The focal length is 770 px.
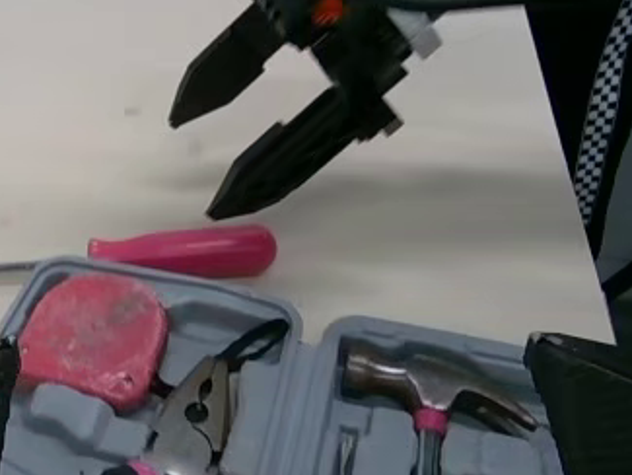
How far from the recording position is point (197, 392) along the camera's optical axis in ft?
0.930

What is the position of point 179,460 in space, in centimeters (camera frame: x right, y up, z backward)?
(-4.8, -7.8, -26.2)

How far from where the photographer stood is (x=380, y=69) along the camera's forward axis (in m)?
0.318

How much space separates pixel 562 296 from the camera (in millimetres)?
354

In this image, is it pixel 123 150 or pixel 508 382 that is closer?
pixel 508 382

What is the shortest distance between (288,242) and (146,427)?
123 mm

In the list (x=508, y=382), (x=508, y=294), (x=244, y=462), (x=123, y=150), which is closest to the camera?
(x=244, y=462)

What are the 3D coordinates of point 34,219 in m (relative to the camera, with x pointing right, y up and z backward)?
(-0.139, 0.009, -0.367)

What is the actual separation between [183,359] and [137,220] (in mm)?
95

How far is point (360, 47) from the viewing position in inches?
12.18

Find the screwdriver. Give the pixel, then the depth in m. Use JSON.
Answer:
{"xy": [179, 248], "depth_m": 0.336}

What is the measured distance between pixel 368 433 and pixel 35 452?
121 mm

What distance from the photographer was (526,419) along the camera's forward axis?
0.288 m

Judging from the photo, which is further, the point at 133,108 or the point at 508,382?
the point at 133,108

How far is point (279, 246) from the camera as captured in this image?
363 millimetres

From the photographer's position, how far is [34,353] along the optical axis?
286mm

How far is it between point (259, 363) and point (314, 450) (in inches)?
1.75

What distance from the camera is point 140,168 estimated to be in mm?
399
